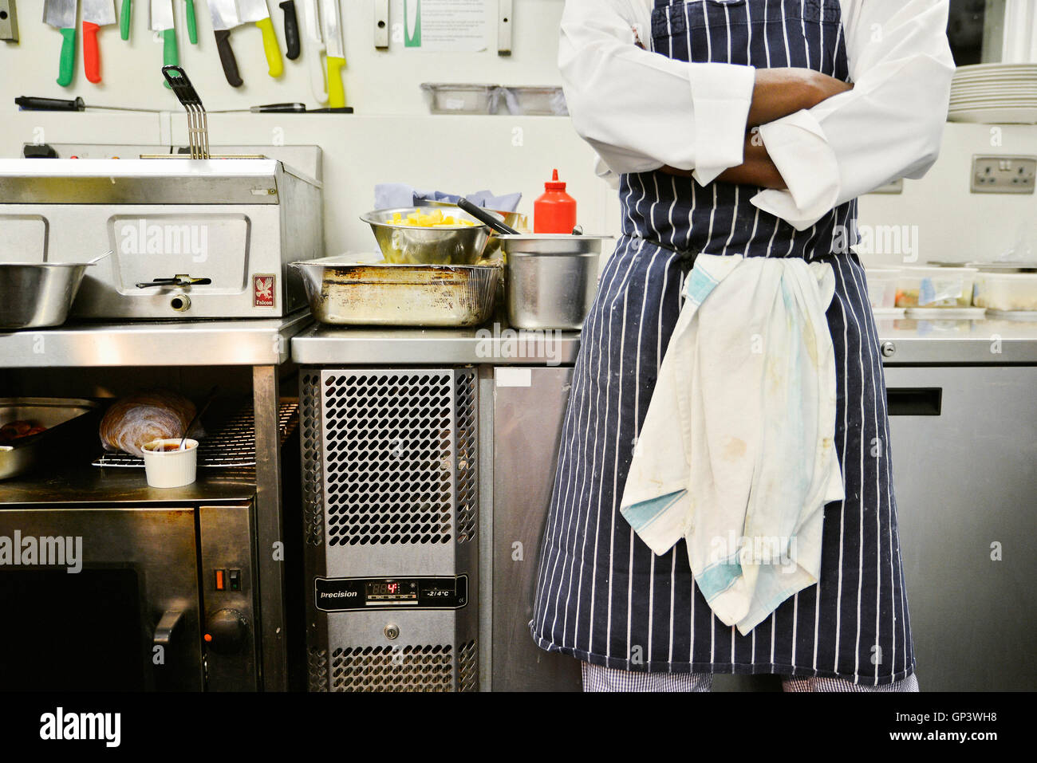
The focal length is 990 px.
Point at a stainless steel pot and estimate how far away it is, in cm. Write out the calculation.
Location: (550, 279)
Edge pixels: (518, 328), (580, 235)
Apparent size = sqrt((580 - 518)**2 + (328 - 235)**2) = 112 px
Actual size ~ 19.0 cm
Distance = focal length * actual size / apparent size = 990 * 19.0 / 112 = 167.9 cm
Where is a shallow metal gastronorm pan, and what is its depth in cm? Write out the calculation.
Location: (400, 293)
Edge pixels: (306, 289), (494, 296)
Apparent size = sqrt((494 - 306)**2 + (296 - 289)**2) = 188 px
Actual size ~ 32.4 cm
Distance = focal length * actual size / apparent size = 990 * 32.4 / 188 = 170.6 cm
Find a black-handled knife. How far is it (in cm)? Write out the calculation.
Location: (68, 104)
Edge pixels: (14, 102), (158, 110)
Apparent size = sqrt((158 - 14)**2 + (110 - 102)**2) = 144 px
Actual size ~ 31.7 cm
Distance = focal length * actual size / apparent size = 990 * 31.7 / 144 = 217.9 cm
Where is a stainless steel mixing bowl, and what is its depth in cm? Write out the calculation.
Location: (427, 240)
Edge pixels: (360, 218), (486, 247)
Apparent size = sqrt((486 - 360)**2 + (247 - 218)**2) = 129 px
Actual size ~ 22.9 cm
Distance = focal length * actual size / apparent size = 990 * 22.9 / 129 = 175.7 cm
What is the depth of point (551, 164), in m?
2.285
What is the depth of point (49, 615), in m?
1.609
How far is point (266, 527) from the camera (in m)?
1.626
